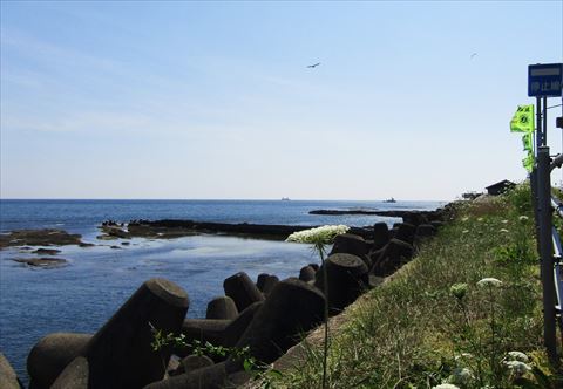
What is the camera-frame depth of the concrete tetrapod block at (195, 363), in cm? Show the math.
Edge pixels: (180, 366), (210, 358)
Actual size across the line of sight: about 34.5 cm
Size in the image = sqrt((210 - 180)^2 + (366 - 358)^2) = 31 px
Focal length: about 580 px
Distance = focal length * actual size / size in the image = 580 * 34.5 / 31 = 645.5 cm
